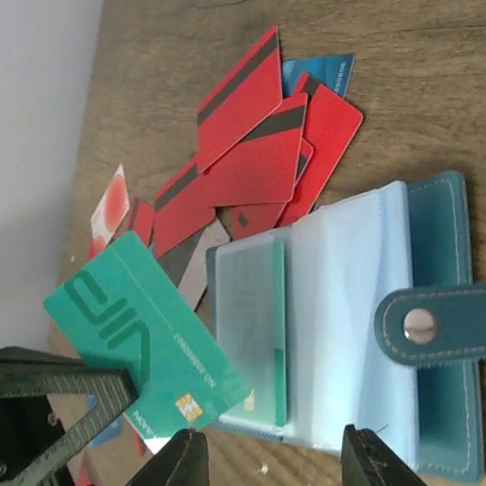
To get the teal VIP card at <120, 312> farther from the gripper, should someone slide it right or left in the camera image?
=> left
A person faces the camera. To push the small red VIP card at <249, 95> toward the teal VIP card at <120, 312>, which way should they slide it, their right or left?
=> right
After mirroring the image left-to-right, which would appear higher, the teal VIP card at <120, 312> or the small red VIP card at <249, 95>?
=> the small red VIP card
